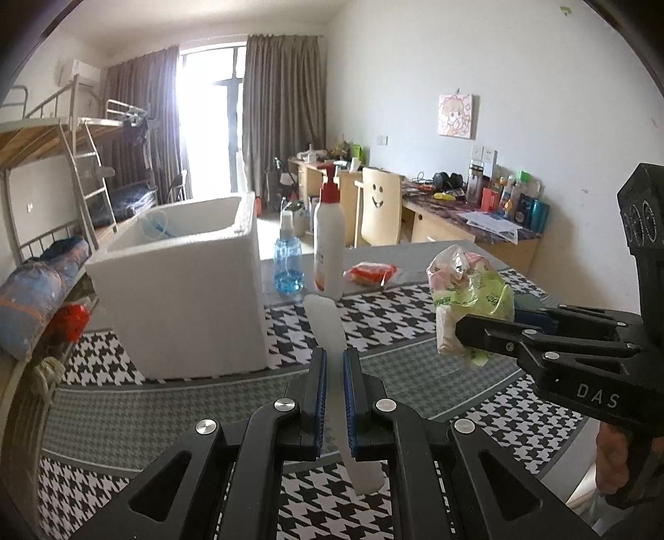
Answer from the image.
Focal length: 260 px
Query: Tell me how far into the scene the spot at pixel (393, 213) sits, measured from the camera. Use cm.
Result: 111.3 centimetres.
Query: Let me check the distance from the spot at pixel (128, 309) to the spot at pixel (399, 365). Use cm.
Result: 29.9 centimetres.
Query: what depth is the spot at pixel (237, 420) at
Use cm.
Result: 21.6 centimetres.
Query: Distance from camera to the spot at pixel (252, 157): does it exceed 500 centimetres?
Result: No.
Query: Not the pixel distance, the real one: how far is the spot at pixel (393, 213) from the spot at pixel (312, 307)? Use cm.
Result: 107.6 centimetres.
Query: How far away from the viewer does the spot at pixel (128, 309) sit? Use cm.
Result: 18.4 centimetres.
Query: how far away is the spot at pixel (411, 84) from the camera in this shot
Use cm.
Result: 141.8 centimetres.
Query: Who's farther from the camera here, the spot at pixel (312, 307) or the spot at pixel (399, 365)?
Result: The spot at pixel (399, 365).
